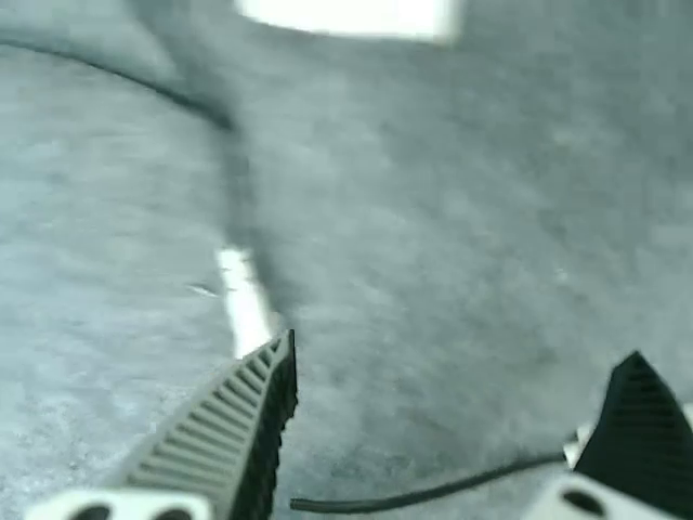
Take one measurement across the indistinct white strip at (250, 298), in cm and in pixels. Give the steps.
Actual size ≈ 1.6 cm
Edge pixels: (224, 304), (265, 296)
Apparent size = sqrt((265 - 224)^2 + (304 - 296)^2) = 42 px
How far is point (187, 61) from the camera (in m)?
0.144
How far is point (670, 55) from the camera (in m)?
0.144
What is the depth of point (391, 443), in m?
0.223
